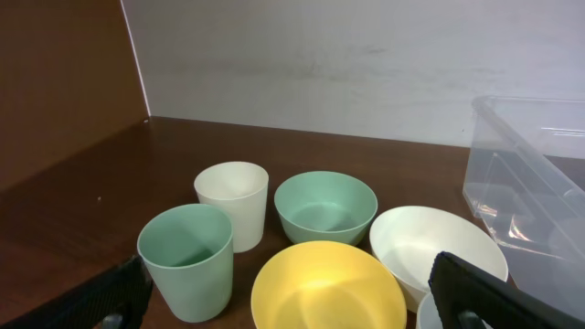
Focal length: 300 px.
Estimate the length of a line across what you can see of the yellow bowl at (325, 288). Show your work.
Actual size ≈ 11.9 cm
Edges: (253, 285), (398, 285)
Size in pixels = 398 − 253 = 145 px
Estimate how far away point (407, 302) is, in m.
0.256
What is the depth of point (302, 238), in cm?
31.2
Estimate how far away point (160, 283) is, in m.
0.230
